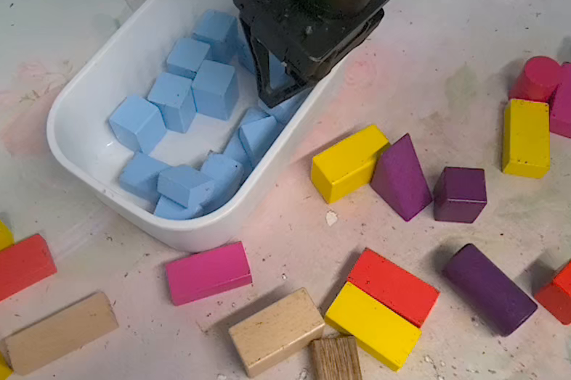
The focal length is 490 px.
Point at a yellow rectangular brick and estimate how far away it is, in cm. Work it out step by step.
Pixel: (342, 167)
Opposite edges: (313, 183), (389, 143)
Apparent span = √((389 − 313)² + (183 − 143)²) = 86 px
Real span ≈ 6.4 cm
Distance from the camera = focal length × real span / apparent span = 490 × 6.4 / 86 = 36.5 cm
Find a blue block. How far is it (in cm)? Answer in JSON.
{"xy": [139, 127], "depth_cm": 38.7}
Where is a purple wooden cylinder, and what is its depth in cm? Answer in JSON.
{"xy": [502, 303], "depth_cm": 32.2}
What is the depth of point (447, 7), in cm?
46.0
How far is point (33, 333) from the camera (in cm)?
34.9
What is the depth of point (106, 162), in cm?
40.9
